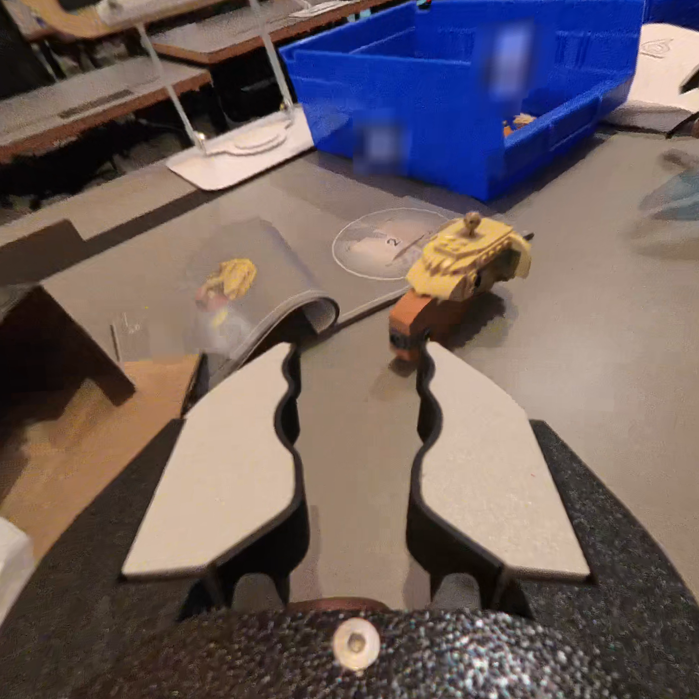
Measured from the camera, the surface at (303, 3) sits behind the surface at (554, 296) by 1413 mm.
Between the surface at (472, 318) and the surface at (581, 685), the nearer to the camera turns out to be the surface at (581, 685).
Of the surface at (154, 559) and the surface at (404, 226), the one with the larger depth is the surface at (404, 226).
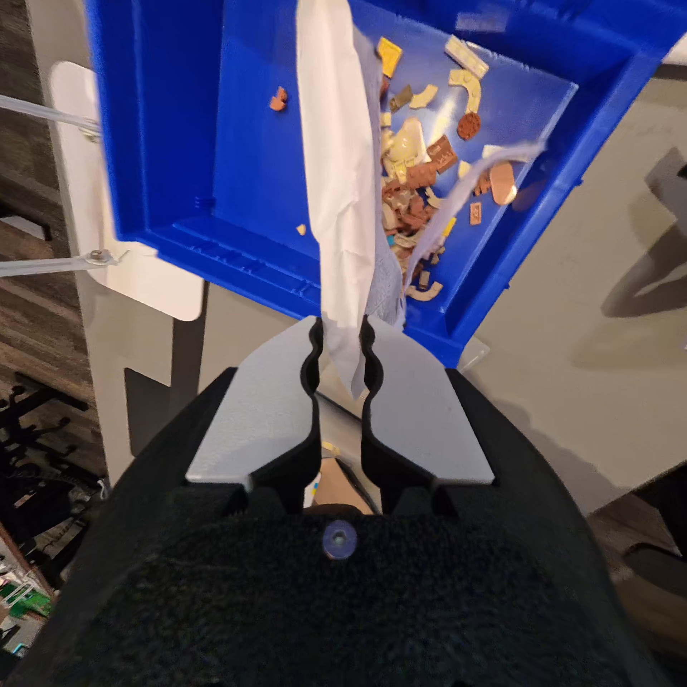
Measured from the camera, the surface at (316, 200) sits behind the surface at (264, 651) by 73 mm.
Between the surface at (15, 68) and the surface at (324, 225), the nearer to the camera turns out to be the surface at (324, 225).
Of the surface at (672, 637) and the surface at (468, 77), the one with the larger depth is the surface at (672, 637).
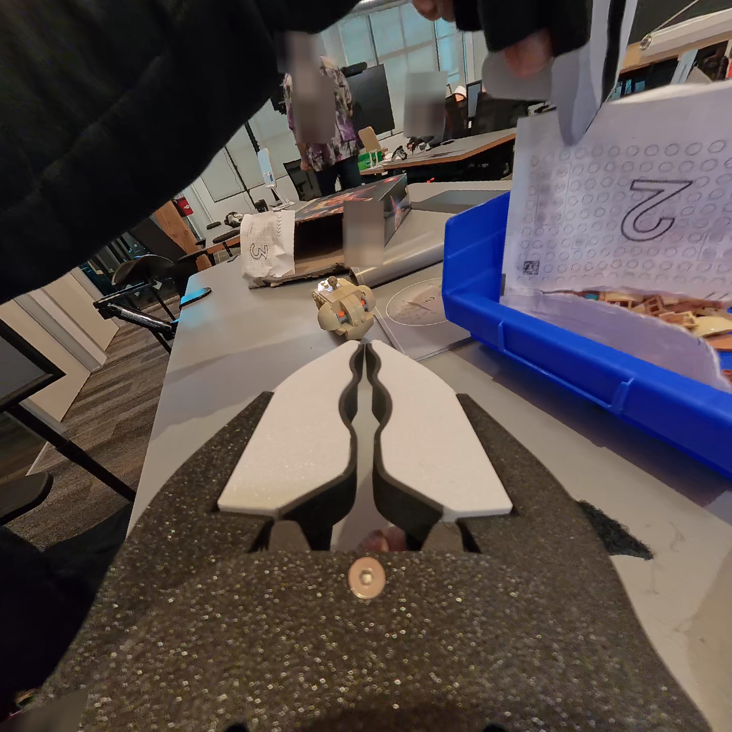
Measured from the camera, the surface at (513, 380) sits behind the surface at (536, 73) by 67 mm.
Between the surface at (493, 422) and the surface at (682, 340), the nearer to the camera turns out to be the surface at (493, 422).
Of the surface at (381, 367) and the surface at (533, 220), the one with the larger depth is the surface at (533, 220).
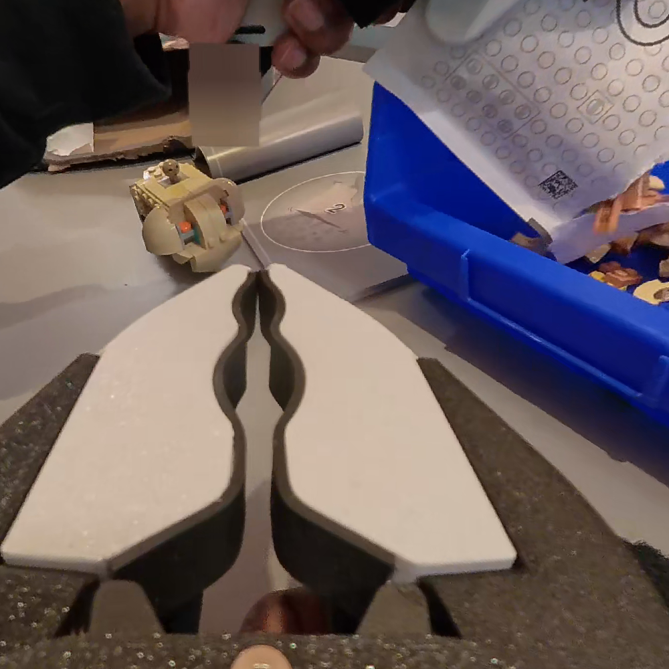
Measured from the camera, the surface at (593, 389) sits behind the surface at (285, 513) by 157 mm.
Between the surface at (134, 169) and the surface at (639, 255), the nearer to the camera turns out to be the surface at (639, 255).
